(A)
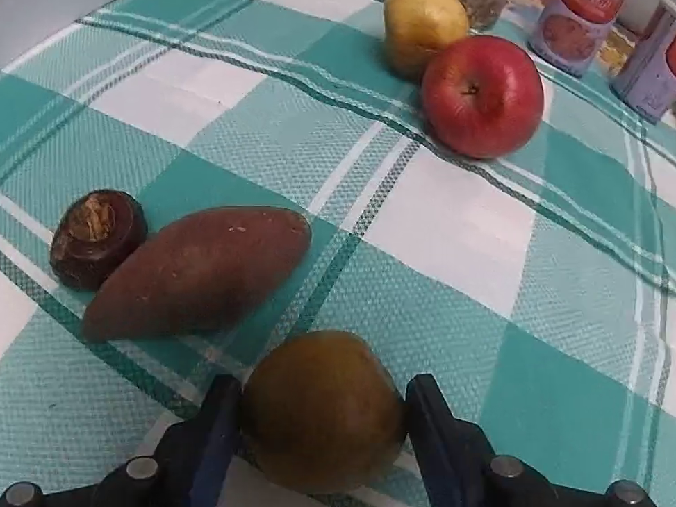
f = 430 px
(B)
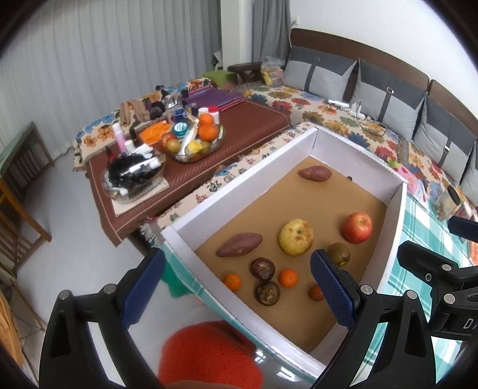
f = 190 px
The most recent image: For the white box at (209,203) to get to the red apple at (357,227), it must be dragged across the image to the right.
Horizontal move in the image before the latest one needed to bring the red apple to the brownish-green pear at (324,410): left.
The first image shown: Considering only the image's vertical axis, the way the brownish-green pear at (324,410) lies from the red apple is down.
